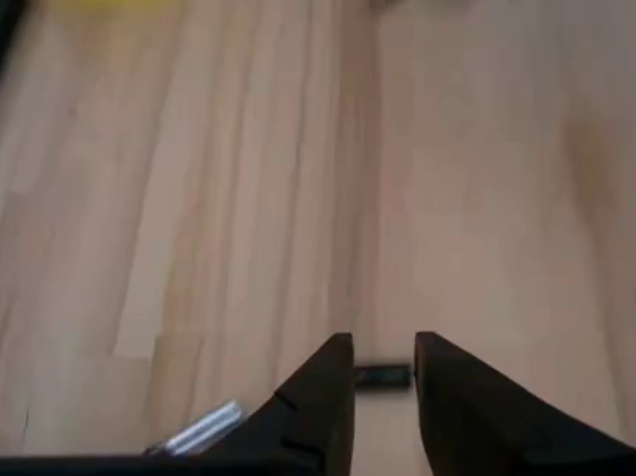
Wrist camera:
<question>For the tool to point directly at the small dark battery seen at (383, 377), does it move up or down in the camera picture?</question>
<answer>down</answer>
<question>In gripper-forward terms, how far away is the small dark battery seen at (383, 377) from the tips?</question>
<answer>about 9.8 cm</answer>
